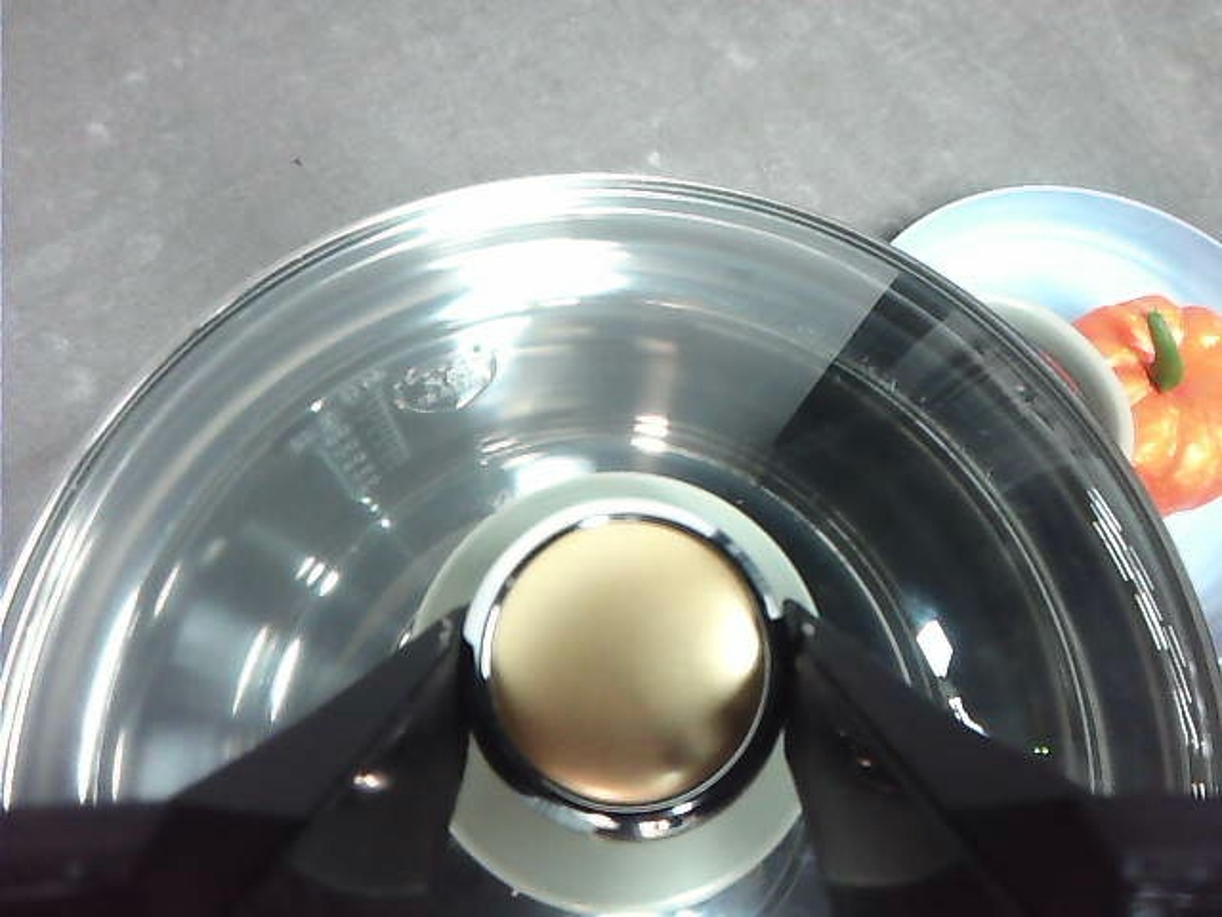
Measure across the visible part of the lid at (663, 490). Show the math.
True size ≈ 21.7 cm
Edges: (62, 490), (1138, 490)
Size in pixels = 1138 − 62 = 1076 px
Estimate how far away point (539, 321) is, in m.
0.197
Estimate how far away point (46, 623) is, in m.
0.167
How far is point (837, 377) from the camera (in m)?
0.200
